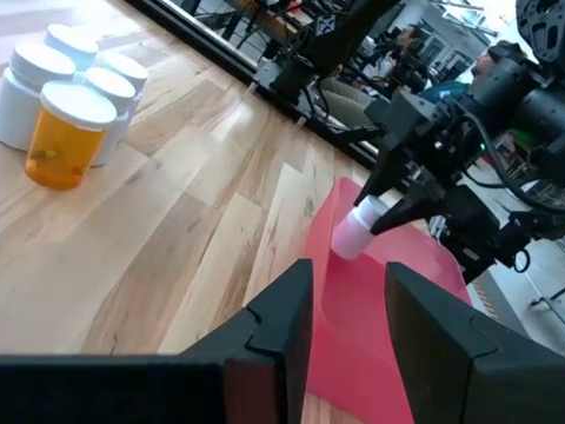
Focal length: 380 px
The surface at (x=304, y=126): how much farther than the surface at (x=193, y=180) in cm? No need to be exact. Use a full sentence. The offset in depth of the surface at (x=304, y=126) relative to the surface at (x=193, y=180) is 33 cm.
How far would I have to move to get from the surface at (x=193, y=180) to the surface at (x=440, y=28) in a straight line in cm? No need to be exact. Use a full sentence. From the surface at (x=193, y=180) to the surface at (x=440, y=28) it is 435 cm.
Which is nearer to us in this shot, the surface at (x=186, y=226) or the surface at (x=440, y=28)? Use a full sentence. From the camera's viewpoint, the closer of the surface at (x=186, y=226) and the surface at (x=440, y=28) is the surface at (x=186, y=226).
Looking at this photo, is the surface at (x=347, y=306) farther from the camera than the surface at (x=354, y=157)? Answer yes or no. no
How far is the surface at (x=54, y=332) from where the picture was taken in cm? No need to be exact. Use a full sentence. The photo places the surface at (x=54, y=332) at a depth of 23 cm.
